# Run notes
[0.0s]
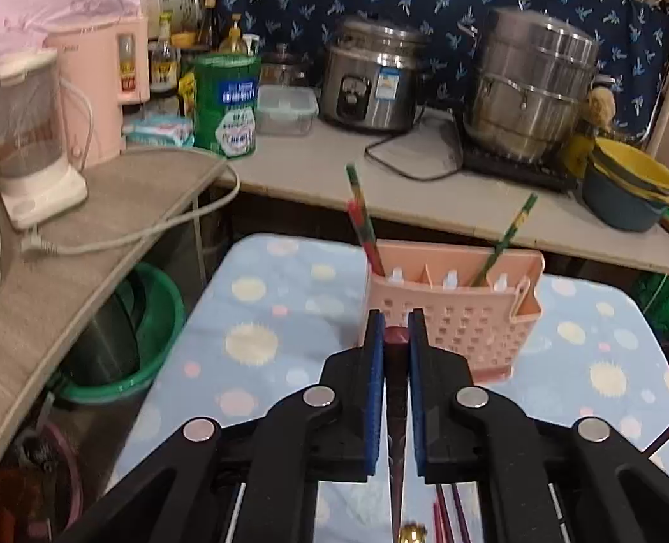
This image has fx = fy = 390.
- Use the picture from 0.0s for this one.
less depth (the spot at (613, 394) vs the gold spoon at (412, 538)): The gold spoon at (412, 538)
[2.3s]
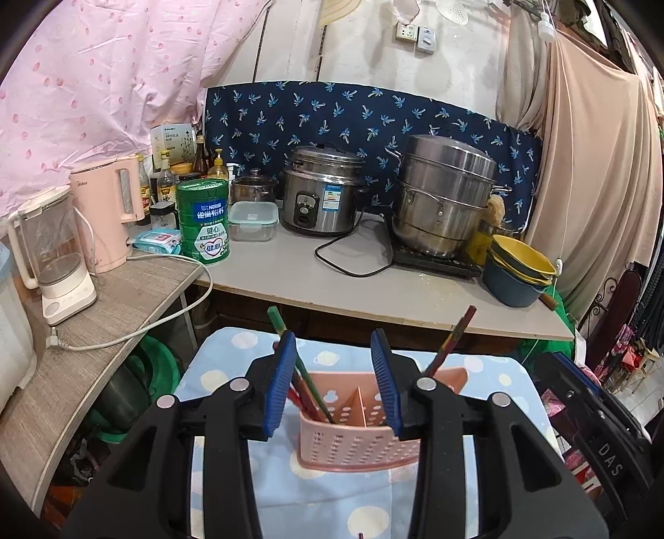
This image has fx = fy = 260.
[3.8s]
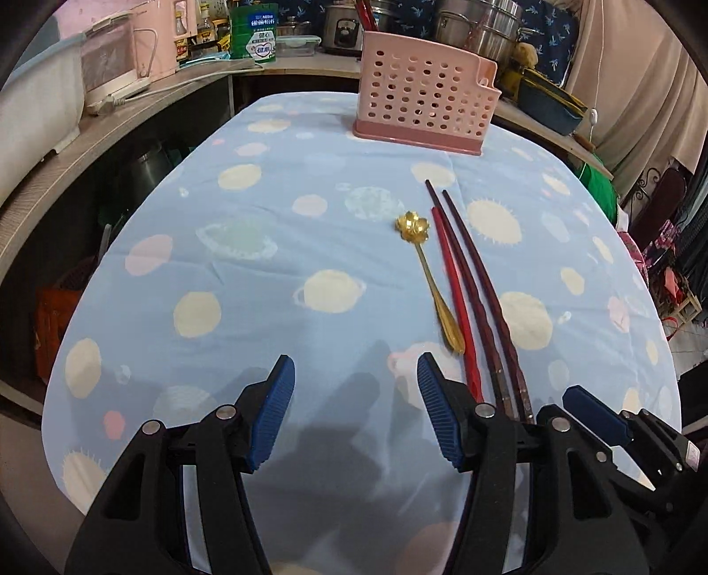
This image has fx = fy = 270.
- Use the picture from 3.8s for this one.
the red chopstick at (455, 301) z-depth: 0.177 m
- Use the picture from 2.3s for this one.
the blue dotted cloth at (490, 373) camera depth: 0.418 m
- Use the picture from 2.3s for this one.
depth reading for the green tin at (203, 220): 0.505 m
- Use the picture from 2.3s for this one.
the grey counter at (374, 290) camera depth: 0.576 m
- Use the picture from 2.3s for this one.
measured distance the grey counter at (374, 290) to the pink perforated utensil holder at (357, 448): 0.392 m
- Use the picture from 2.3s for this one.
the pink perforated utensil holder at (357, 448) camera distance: 0.215 m
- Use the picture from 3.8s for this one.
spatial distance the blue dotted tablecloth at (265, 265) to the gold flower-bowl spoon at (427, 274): 0.114 m
